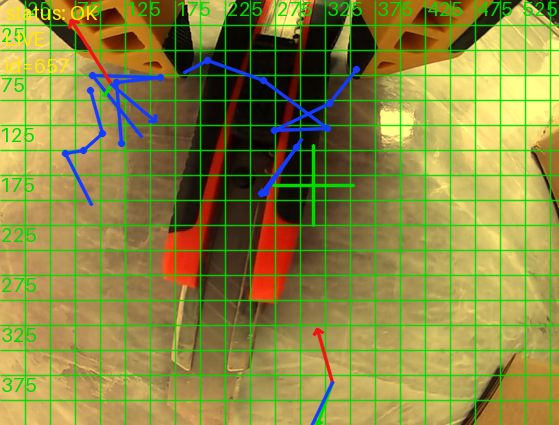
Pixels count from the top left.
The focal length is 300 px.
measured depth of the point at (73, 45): 5.5cm
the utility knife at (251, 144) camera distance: 7.2cm
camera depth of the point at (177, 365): 6.8cm
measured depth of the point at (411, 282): 7.8cm
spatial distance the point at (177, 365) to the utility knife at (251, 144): 6.1cm
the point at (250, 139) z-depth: 7.0cm
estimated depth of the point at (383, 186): 8.4cm
